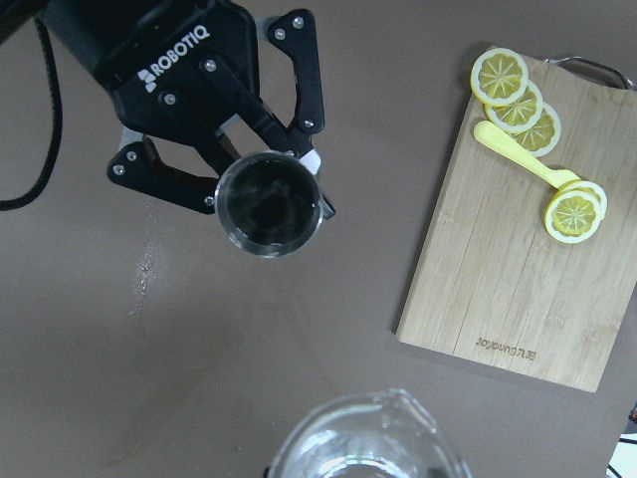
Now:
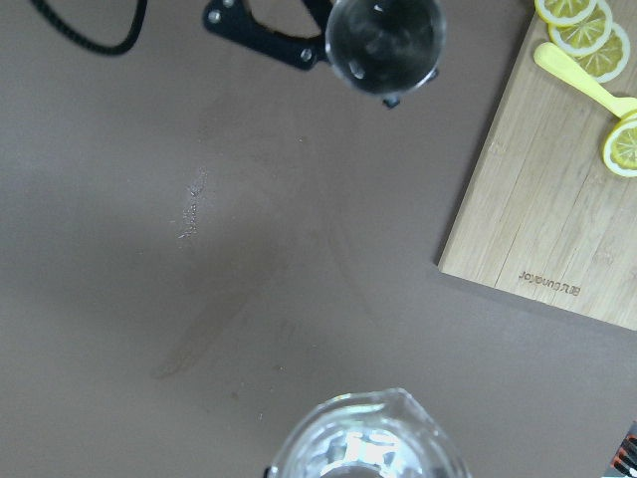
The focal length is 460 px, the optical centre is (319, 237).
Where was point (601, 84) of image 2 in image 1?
[537, 157]
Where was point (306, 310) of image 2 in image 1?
[263, 385]
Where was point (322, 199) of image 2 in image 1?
[278, 271]
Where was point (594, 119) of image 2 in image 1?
[534, 190]
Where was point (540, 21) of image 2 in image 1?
[477, 101]
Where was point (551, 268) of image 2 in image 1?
[506, 333]
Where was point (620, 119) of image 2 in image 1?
[558, 190]
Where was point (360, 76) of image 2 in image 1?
moved
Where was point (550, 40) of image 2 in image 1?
[488, 118]
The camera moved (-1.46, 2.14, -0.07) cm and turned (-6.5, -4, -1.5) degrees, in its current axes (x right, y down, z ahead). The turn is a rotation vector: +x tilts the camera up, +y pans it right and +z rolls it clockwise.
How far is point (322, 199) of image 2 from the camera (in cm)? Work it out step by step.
In image 1: (278, 271)
Lens distortion: small
With the camera's turn undone = (278, 271) rotated by (6.5, 4, 1.5) degrees = (310, 218)
Parallax in y = 218 − 199 = 19 px
Pixels from centre = 218 − 237 = -19 px
Depth = (focal length × move down − pixels from centre × move ahead) / parallax = (460 × 2.14 − (-19) × (-0.07)) / 19 = (984.4 − 1.33) / 19 = 983.07 / 19 = 51.7 cm
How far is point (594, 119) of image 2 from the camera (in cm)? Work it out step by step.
In image 1: (534, 190)
Lens distortion: small
With the camera's turn undone = (534, 190) rotated by (6.5, 4, 1.5) degrees = (581, 140)
Parallax in y = 140 − 119 = 21 px
Pixels from centre = 140 − 237 = -97 px
Depth = (focal length × move down − pixels from centre × move ahead) / parallax = (460 × 2.14 − (-97) × (-0.07)) / 21 = (984.4 − 6.79) / 21 = 977.61 / 21 = 46.6 cm
